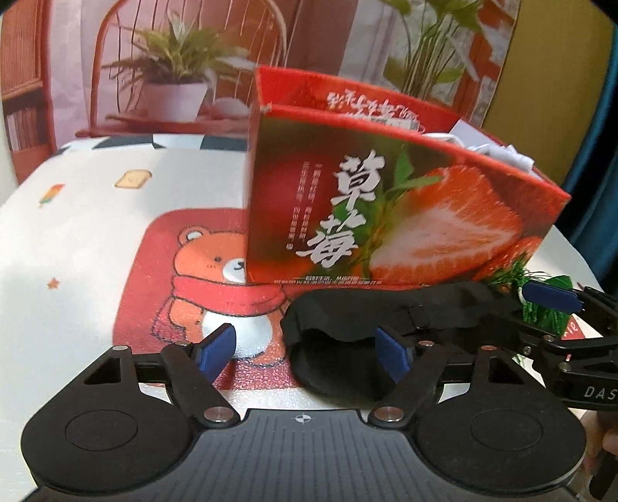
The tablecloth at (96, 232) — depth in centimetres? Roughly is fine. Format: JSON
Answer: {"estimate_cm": 22}
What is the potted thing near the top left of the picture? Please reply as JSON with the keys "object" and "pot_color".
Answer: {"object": "green leafy plant", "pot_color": "white"}
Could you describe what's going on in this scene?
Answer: A black gripper reaches over a table covered with a white cloth that has a cartoon bear on a red patch. In front of it lies a bundle of black fabric, and behind that stands an open red cardboard box printed with strawberries and Chinese characters. A potted plant and a chair back appear in the background.
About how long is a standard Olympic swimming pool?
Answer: An Olympic swimming pool is 50 metres long.
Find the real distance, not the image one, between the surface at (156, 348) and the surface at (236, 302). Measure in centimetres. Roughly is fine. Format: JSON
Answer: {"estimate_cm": 7}
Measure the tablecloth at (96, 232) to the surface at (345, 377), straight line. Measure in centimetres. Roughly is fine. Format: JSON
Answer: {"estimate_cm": 25}
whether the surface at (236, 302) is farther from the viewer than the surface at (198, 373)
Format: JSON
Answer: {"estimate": true}
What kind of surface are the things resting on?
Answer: They are on a table covered with a mostly white cloth with cartoon designs.
